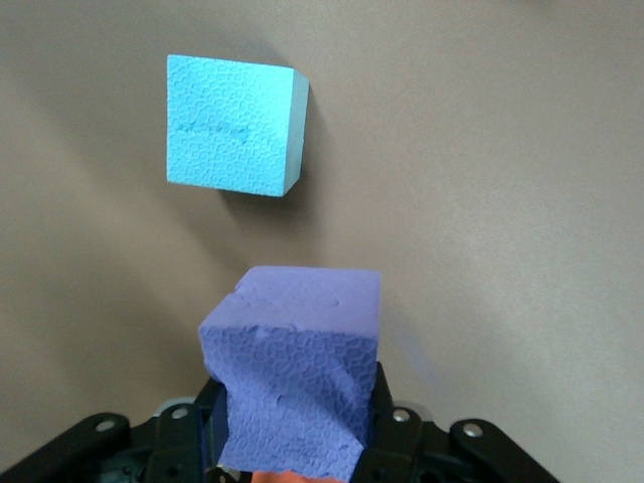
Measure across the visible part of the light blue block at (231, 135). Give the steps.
Real span ≈ 5.9 cm
Edge pixels: (226, 190), (240, 62)
Span in the image = √((240 - 226)² + (190 - 62)²) = 129 px
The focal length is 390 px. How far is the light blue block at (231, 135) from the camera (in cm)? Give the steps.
Distance = focal length × real span / span in the image = 390 × 5.9 / 129 = 17.8 cm
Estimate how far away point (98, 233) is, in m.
0.271
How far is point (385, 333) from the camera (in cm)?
27.8
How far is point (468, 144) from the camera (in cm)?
23.5
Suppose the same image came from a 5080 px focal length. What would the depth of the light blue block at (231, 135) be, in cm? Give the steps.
Distance = focal length × real span / span in the image = 5080 × 5.9 / 129 = 232.3 cm
